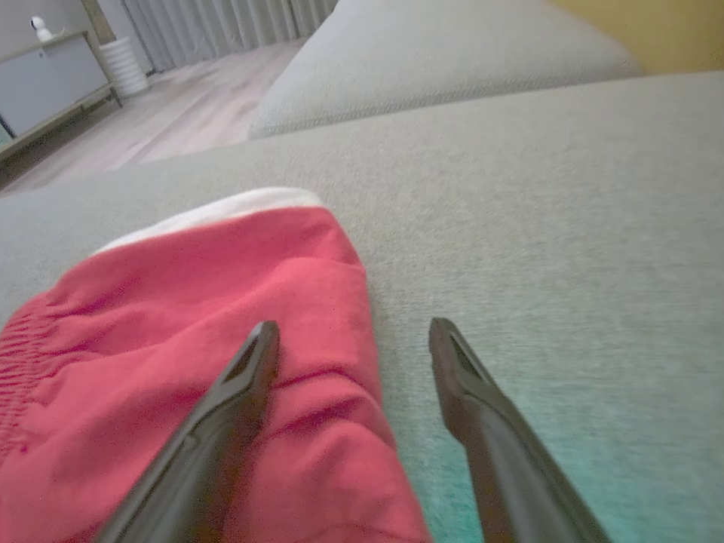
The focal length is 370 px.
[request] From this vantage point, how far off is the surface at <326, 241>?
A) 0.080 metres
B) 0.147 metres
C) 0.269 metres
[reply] B) 0.147 metres
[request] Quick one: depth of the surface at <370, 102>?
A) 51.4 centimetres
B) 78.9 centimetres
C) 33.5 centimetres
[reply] A) 51.4 centimetres
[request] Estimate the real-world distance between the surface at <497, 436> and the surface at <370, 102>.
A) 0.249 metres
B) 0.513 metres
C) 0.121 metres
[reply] B) 0.513 metres
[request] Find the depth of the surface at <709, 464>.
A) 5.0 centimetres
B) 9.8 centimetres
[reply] B) 9.8 centimetres
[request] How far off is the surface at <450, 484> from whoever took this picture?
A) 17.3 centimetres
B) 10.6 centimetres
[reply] B) 10.6 centimetres
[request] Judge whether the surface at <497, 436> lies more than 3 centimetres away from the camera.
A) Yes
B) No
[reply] A) Yes
